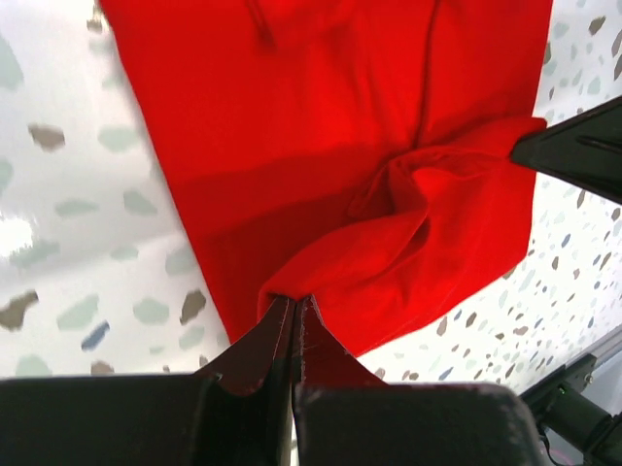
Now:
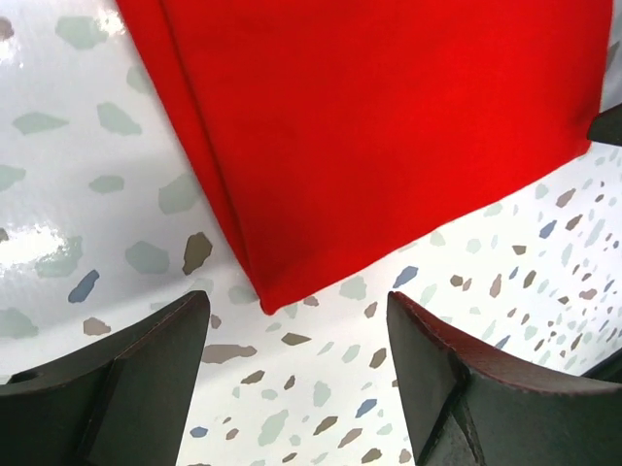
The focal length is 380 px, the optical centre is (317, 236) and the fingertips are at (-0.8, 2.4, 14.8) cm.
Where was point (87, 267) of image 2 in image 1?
[100, 320]
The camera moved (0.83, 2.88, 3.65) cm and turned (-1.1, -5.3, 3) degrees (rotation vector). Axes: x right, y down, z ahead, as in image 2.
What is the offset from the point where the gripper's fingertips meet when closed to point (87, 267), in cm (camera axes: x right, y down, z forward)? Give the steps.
In image 1: (100, 320)
Lens distortion: small
Without the rotation = (100, 320) rotated by (1.1, 5.3, -3) degrees = (149, 319)
Disparity in x = 149 - 87 = 62 px
Pixels from centre = 149 - 317 = -168 px
Depth = (focal length * move right - pixels from centre * move ahead) / disparity = (380 * 0.83 - (-168) * 3.65) / 62 = (315.4 - (-613.2)) / 62 = 928.6 / 62 = 15.0 cm
Right of the camera = (x - centre x) * depth / focal length = (87 - 317) * 15.0 / 380 = -9.1 cm
Down from the camera = (y - centre y) * depth / focal length = (267 - 236) * 15.0 / 380 = 1.2 cm
From the fingertips = (right, down, depth) - fingertips = (-9.1, 1.2, 15.0) - (-0.8, 2.4, 14.8) = (-8.3, -1.2, 0.2) cm
Would closing now pinch that exact spot? no
